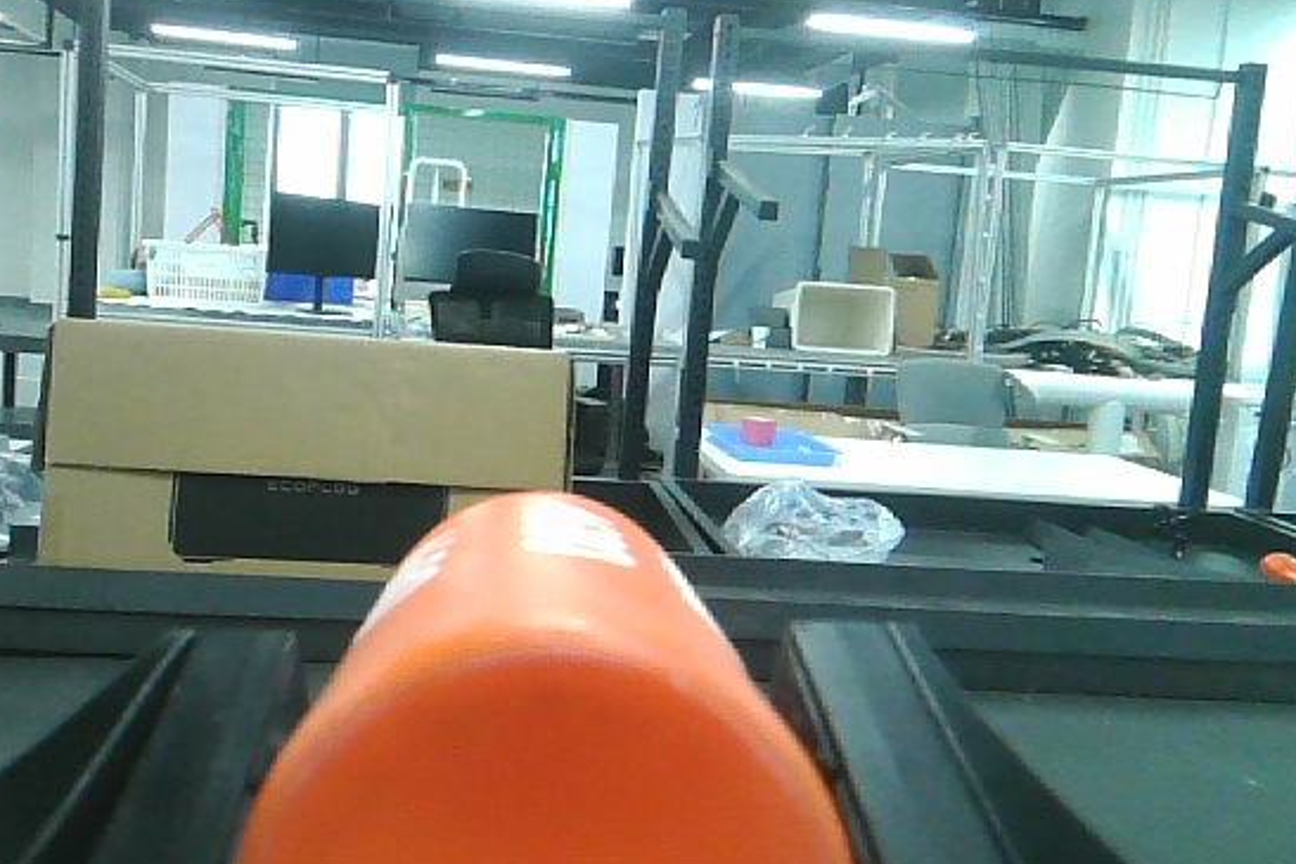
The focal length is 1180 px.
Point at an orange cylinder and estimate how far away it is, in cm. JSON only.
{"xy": [548, 798], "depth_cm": 8.2}
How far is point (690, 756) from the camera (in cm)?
8.2
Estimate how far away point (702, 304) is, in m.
1.871
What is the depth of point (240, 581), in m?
1.001
